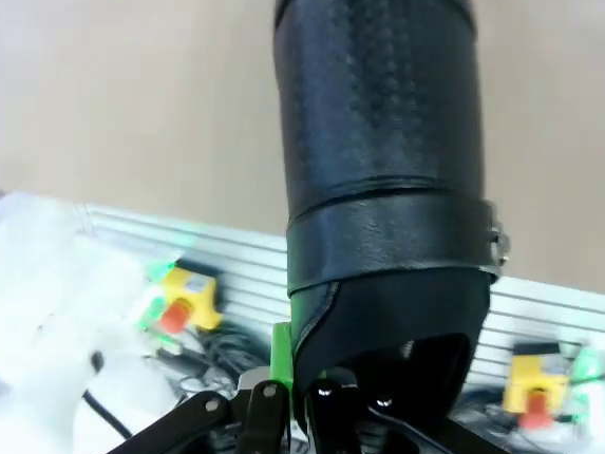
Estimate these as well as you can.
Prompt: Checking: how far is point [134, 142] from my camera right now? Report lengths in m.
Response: 0.271 m

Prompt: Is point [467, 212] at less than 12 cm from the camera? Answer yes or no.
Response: yes

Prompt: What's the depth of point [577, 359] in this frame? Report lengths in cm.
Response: 38.3 cm

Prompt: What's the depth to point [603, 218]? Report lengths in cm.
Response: 17.9 cm

